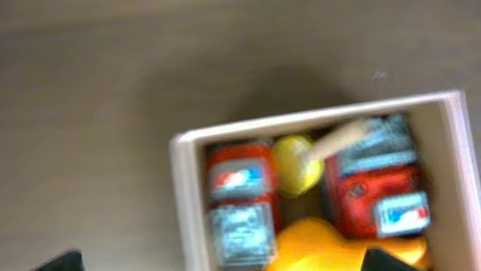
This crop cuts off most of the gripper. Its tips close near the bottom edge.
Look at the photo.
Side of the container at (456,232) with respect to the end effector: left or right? right
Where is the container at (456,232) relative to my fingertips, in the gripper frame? 6.5 in to the right, 2.5 in down and 3.6 in forward
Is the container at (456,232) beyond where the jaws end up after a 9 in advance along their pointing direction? no
